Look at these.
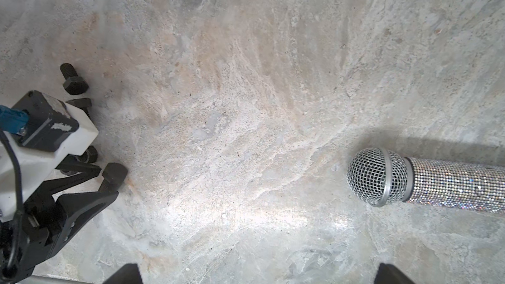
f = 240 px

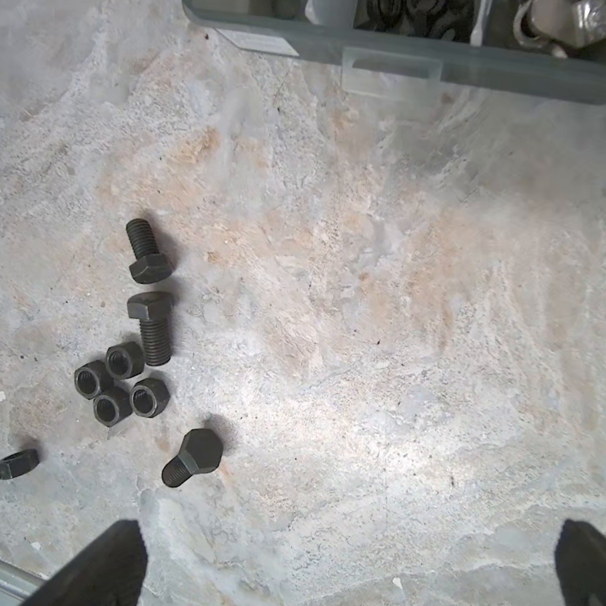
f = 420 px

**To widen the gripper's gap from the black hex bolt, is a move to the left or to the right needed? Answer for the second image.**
right

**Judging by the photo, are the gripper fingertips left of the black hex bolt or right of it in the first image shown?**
right

